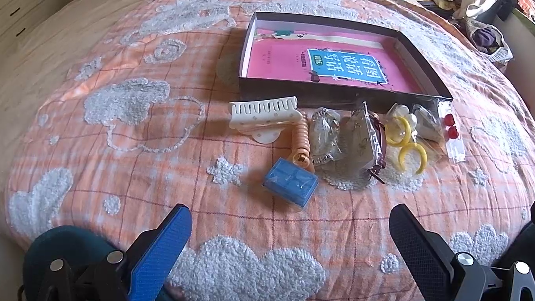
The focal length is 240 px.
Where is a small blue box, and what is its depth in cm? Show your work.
Pixel: (287, 181)
Edges: (269, 171), (312, 193)
Apparent span = sqrt((312 - 269)^2 + (193 - 171)^2) = 48 px
Physical span: about 4.3 cm
Distance = focal length * physical span / apparent span = 240 * 4.3 / 48 = 21.5 cm
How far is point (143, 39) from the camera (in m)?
0.37
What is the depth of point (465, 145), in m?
0.29
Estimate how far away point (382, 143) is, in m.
0.24
